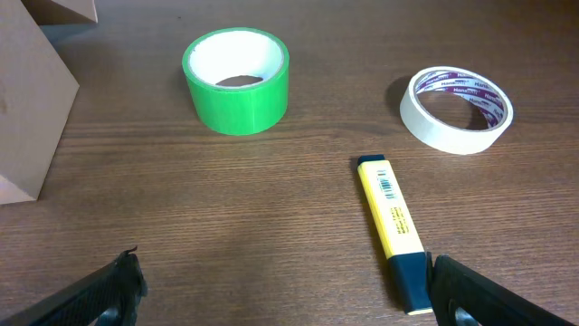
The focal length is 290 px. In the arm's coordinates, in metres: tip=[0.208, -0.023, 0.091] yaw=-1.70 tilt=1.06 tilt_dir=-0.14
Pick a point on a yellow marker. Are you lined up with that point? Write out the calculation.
Yellow marker: at (393, 220)
Going straight down, the gripper lands at: (282, 319)
Offset right in the image: about 0.075 m
Offset up in the image: about 0.059 m
Image right, in the arm's axes = (cos(yaw), sin(yaw)) = (cos(-1.70), sin(-1.70)) = (-0.129, -0.992)
Image up, in the arm's axes = (-sin(yaw), cos(yaw)) = (0.992, -0.129)
Move = offset right * image right + offset up * image up = 0.075 * (-0.129, -0.992) + 0.059 * (0.992, -0.129) = (0.049, -0.082) m
New position = tip + move = (0.208, -0.023) + (0.049, -0.082) = (0.257, -0.105) m
Length of the move = sqrt(0.049^2 + (-0.082)^2) = 0.096 m
Lined up (within 0.02 m)? 0.096 >= 0.02, so no
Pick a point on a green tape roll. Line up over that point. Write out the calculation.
Green tape roll: at (233, 52)
Going straight down, the gripper lands at: (282, 319)
Offset right in the image: about -0.051 m
Offset up in the image: about 0.222 m
Image right, in the arm's axes = (cos(yaw), sin(yaw)) = (cos(-1.70), sin(-1.70)) = (-0.129, -0.992)
Image up, in the arm's axes = (-sin(yaw), cos(yaw)) = (0.992, -0.129)
Move = offset right * image right + offset up * image up = -0.051 * (-0.129, -0.992) + 0.222 * (0.992, -0.129) = (0.227, 0.022) m
New position = tip + move = (0.208, -0.023) + (0.227, 0.022) = (0.435, -0.001) m
Length of the move = sqrt(0.227^2 + 0.022^2) = 0.228 m
Already lined up (within 0.02 m)? 0.228 >= 0.02, so no
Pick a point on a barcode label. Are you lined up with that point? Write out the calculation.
Barcode label: at (386, 186)
Going straight down, the gripper lands at: (282, 319)
Offset right in the image: about 0.075 m
Offset up in the image: about 0.086 m
Image right, in the arm's axes = (cos(yaw), sin(yaw)) = (cos(-1.70), sin(-1.70)) = (-0.129, -0.992)
Image up, in the arm's axes = (-sin(yaw), cos(yaw)) = (0.992, -0.129)
Move = offset right * image right + offset up * image up = 0.075 * (-0.129, -0.992) + 0.086 * (0.992, -0.129) = (0.076, -0.085) m
New position = tip + move = (0.208, -0.023) + (0.076, -0.085) = (0.284, -0.108) m
Length of the move = sqrt(0.076^2 + (-0.085)^2) = 0.114 m
Lined up (within 0.02 m)? 0.114 >= 0.02, so no
